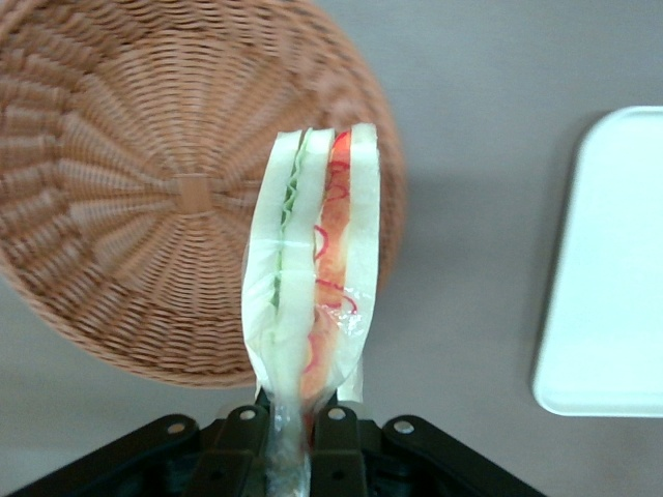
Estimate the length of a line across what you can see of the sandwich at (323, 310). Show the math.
Physical span ≈ 4.2 cm
Opposite edges: (241, 301), (372, 316)
Span in pixels = √((372 − 241)² + (316 − 301)²) = 132 px
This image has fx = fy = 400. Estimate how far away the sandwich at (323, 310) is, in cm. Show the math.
Depth = focal length × physical span / span in pixels = 400 × 4.2 / 132 = 12.7 cm
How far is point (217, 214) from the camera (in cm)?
30.8
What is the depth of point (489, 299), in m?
0.342
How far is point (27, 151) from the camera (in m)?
0.281
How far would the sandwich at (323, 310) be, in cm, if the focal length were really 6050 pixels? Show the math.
Depth = focal length × physical span / span in pixels = 6050 × 4.2 / 132 = 192.5 cm
